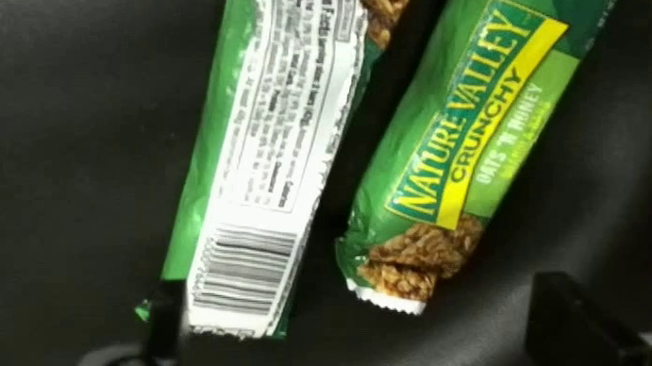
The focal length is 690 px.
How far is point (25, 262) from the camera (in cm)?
21.4
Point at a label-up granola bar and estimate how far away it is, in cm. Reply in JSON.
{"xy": [479, 105], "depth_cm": 19.4}
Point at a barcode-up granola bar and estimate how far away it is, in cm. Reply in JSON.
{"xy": [273, 125], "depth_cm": 18.6}
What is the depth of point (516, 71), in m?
0.191
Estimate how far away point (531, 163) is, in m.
0.230
